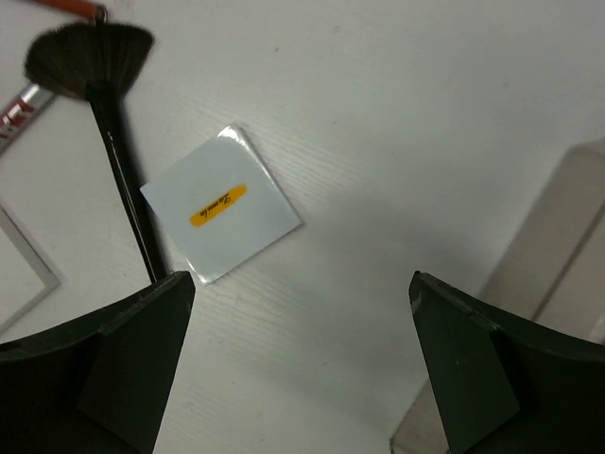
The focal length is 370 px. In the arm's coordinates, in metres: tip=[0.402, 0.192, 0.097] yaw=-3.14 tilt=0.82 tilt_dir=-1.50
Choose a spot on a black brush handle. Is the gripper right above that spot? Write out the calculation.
Black brush handle: at (101, 95)
Going straight down, the gripper lands at: (311, 253)
Gap right in the image: about -0.131 m
Gap up in the image: about 0.100 m
Image right, in the arm's axes = (cos(yaw), sin(yaw)) = (cos(-3.14), sin(-3.14)) = (-1.000, -0.002)
Image up, in the arm's axes = (-sin(yaw), cos(yaw)) = (0.002, -1.000)
Move = gap right * image right + gap up * image up = -0.131 * (-1.000, -0.002) + 0.100 * (0.002, -1.000) = (0.131, -0.100) m
New position = tip + move = (0.402, 0.192) + (0.131, -0.100) = (0.533, 0.092) m
Length of the move = sqrt(0.131^2 + (-0.100)^2) = 0.165 m
Lined up (within 0.02 m)? 0.165 >= 0.02, so no
